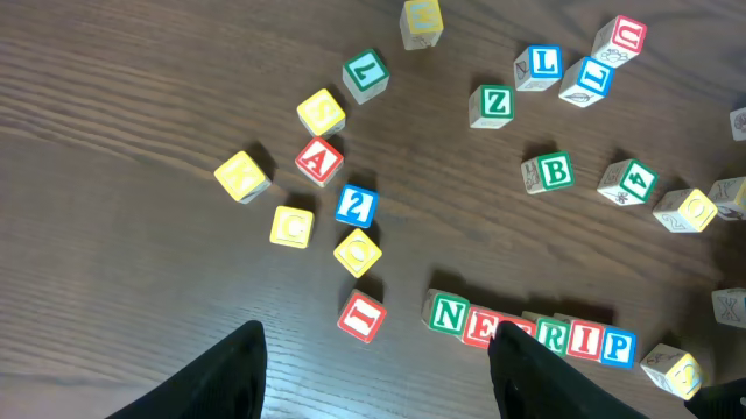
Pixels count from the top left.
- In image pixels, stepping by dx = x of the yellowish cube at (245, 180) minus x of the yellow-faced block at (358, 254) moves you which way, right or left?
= left
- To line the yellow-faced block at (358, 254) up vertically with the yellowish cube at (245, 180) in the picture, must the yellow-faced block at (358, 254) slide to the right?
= no
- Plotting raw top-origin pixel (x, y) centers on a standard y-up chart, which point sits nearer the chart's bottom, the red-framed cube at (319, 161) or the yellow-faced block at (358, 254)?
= the red-framed cube
